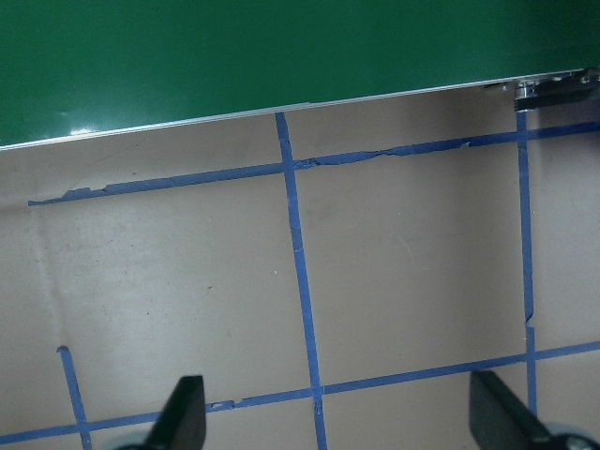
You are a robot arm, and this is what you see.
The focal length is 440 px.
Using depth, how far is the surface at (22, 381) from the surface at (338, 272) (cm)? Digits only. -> 34.0
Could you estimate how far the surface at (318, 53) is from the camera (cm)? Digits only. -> 34.1
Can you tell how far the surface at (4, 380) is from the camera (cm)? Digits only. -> 43.8
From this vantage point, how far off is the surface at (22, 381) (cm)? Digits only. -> 44.0
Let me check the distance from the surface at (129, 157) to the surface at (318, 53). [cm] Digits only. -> 20.3
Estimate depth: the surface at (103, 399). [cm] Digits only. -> 44.9
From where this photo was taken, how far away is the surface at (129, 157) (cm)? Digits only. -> 41.4
